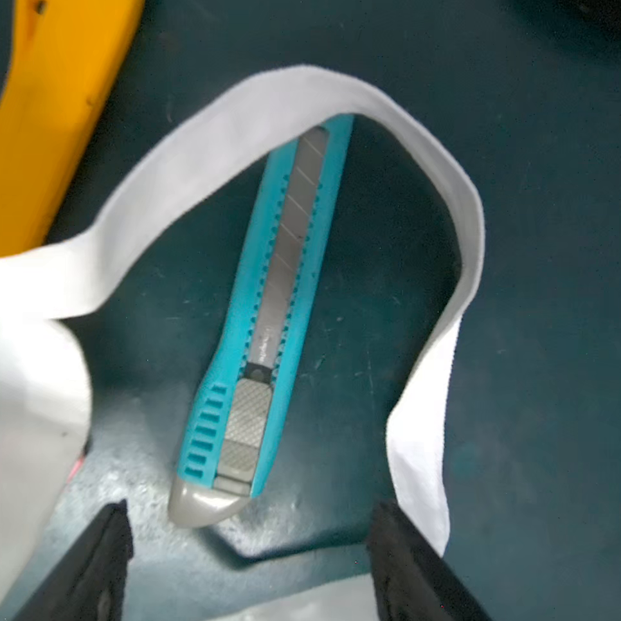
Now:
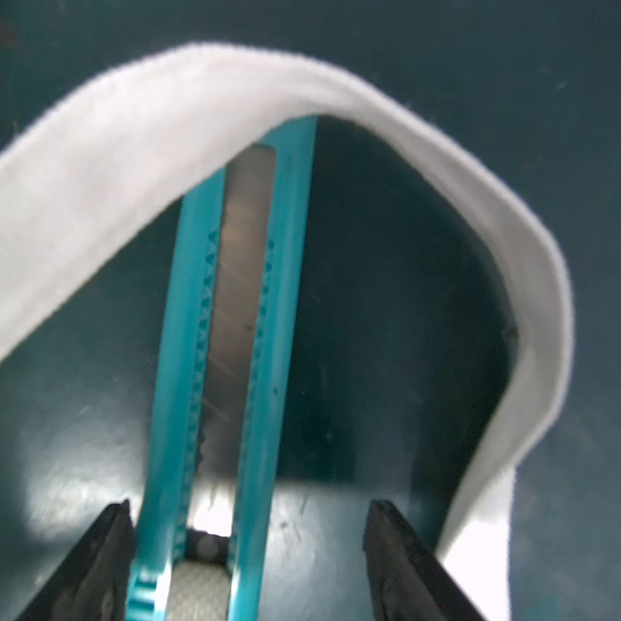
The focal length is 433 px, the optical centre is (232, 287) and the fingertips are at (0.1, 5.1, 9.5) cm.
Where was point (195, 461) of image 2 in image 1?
[257, 316]
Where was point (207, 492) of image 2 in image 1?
[261, 339]
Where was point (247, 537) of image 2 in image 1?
[285, 367]
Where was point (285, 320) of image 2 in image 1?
[323, 232]
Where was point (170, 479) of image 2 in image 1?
[241, 324]
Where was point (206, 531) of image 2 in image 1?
[258, 364]
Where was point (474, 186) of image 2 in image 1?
[442, 164]
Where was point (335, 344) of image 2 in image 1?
[349, 259]
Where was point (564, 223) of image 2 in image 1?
[489, 196]
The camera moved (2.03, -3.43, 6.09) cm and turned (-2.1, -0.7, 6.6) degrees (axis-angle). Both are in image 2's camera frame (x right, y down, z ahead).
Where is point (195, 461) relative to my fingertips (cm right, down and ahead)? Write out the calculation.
Match in image 1: (257, 316)
Lens distortion: small
With the camera's turn undone = (257, 316) rotated by (2.1, 0.7, -6.6) degrees = (265, 297)
Shift in y = 297 - 461 = -164 px
Pixels from centre = 297 - 287 = 10 px
Depth = (focal length · move down - pixels from centre · move ahead) / shift = (433 · (-3.43) - 10 · 6.09) / (-164) = (-1485.19 - 60.9) / (-164) = -1546.09 / (-164) = 9.4 cm
Right of the camera ≈ -0.8 cm
Down from the camera ≈ 3.5 cm
From the fingertips = (right, down, depth) - fingertips = (-0.8, 3.5, 9.4) - (0.1, 5.1, 9.5) = (-0.9, -1.6, -0.1) cm
If I closed now, would that point be between the fingertips? maybe
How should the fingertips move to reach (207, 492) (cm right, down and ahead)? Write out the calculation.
Match in image 1: (261, 339)
Lens distortion: small
With the camera's turn undone = (261, 339) rotated by (2.1, 0.7, -6.6) degrees = (271, 319)
Shift in y = 319 - 492 = -173 px
Pixels from centre = 319 - 287 = 32 px
Depth = (focal length · move down - pixels from centre · move ahead) / shift = (433 · (-3.43) - 32 · 6.09) / (-173) = (-1485.19 - 194.88) / (-173) = -1680.07 / (-173) = 9.7 cm
Right of the camera ≈ -0.6 cm
Down from the camera ≈ 4.3 cm
From the fingertips = (right, down, depth) - fingertips = (-0.6, 4.3, 9.7) - (0.1, 5.1, 9.5) = (-0.7, -0.8, 0.2) cm
If I closed now, would that point be between the fingertips? maybe
